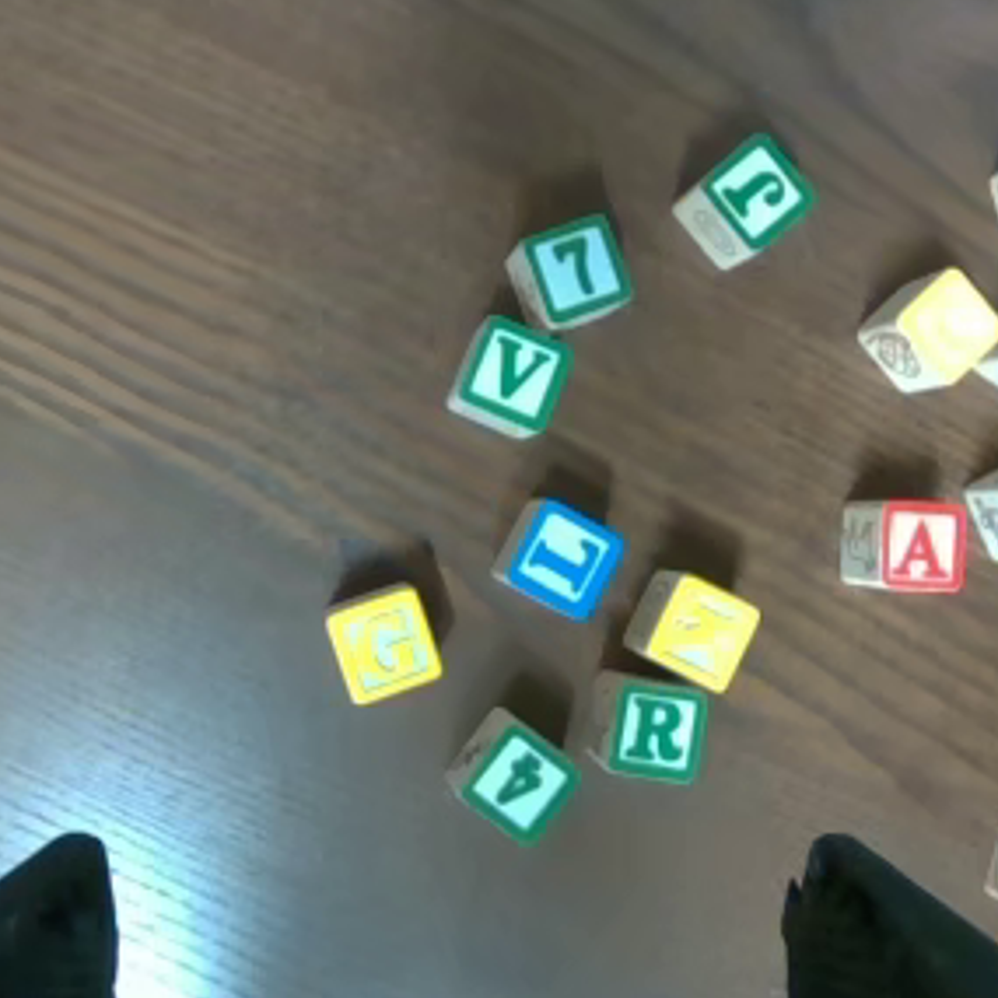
Prompt: If the wrist camera rolled 180 degrees about its lens axis, on which side of the yellow cube near <695, 621> would the yellow-faced cube near <376, 625> appear, left or right?
Response: Right.

Prompt: Would cropping away the left half of this picture keep the yellow cube near <695, 621> in view?
Response: Yes.

